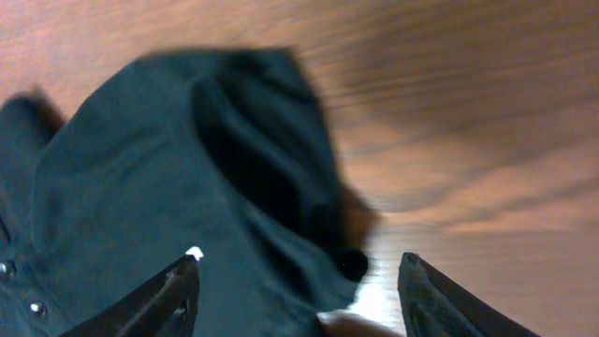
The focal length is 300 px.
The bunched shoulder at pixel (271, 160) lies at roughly 7.5 inches from the camera.
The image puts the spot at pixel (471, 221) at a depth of 6.6 inches.
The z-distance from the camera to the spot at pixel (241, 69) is 7.6 inches.
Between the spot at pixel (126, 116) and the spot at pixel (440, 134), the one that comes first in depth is the spot at pixel (440, 134).
